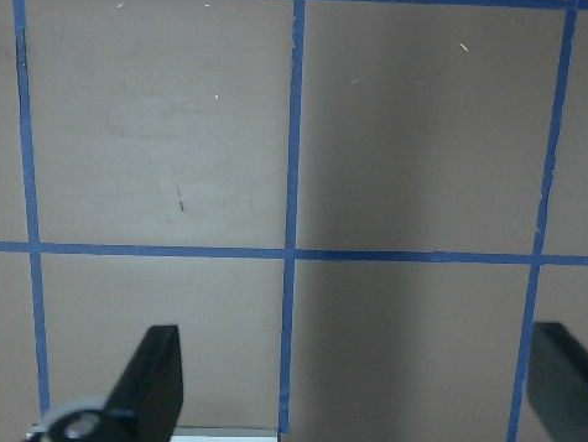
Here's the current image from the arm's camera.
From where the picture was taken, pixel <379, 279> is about 55.2 cm away.
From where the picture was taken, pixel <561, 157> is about 52.8 cm away.
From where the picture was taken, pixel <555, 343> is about 12.7 cm away.
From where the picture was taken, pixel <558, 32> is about 50.4 cm away.
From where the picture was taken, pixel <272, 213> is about 53.7 cm away.
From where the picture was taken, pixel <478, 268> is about 55.0 cm away.
